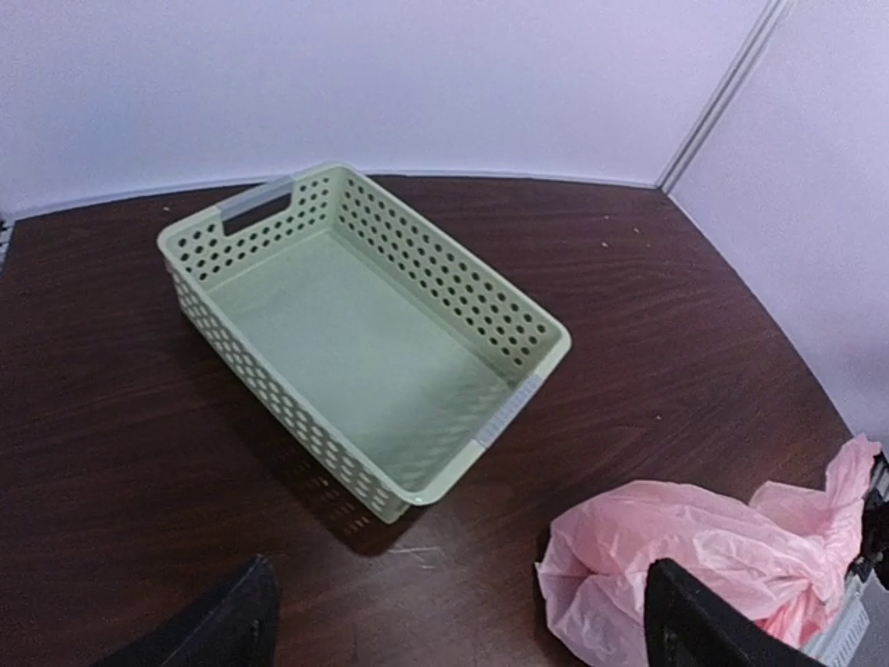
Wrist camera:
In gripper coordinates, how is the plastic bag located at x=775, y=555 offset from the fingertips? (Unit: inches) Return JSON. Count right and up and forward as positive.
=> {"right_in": 8, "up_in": -5, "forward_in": 3}
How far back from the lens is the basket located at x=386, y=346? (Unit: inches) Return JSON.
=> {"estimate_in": 16}
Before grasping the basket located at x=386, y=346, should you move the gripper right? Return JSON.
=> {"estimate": false}
